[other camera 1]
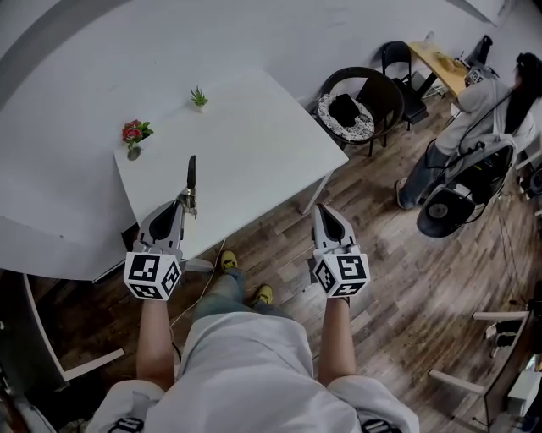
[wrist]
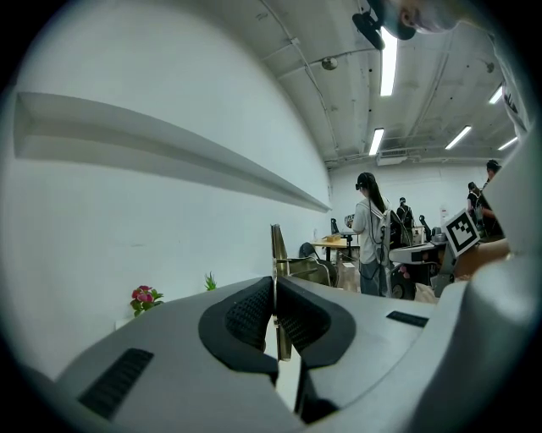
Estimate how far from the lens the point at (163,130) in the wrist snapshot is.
0.35 m.

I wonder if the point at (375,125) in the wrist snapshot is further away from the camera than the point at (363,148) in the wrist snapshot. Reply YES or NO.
NO.

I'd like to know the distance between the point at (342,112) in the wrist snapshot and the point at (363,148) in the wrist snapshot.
1.72 m.

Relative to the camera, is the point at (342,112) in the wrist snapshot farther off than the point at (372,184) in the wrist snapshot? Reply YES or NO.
YES.

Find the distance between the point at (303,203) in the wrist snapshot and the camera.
2.02 m.

